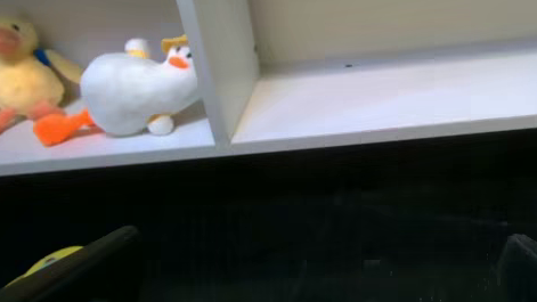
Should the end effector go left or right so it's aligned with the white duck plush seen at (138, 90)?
Confirmed: left.
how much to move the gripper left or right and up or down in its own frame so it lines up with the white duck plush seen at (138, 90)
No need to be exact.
The gripper should go 17 cm left and 6 cm down.
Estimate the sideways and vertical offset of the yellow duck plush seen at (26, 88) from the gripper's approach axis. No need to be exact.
You'd move 32 cm left and 8 cm down.
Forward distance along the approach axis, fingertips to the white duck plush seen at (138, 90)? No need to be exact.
Approximately 22 cm.
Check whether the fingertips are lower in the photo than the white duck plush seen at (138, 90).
Yes.
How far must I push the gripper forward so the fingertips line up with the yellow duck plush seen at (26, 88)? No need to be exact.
Estimated 29 cm.
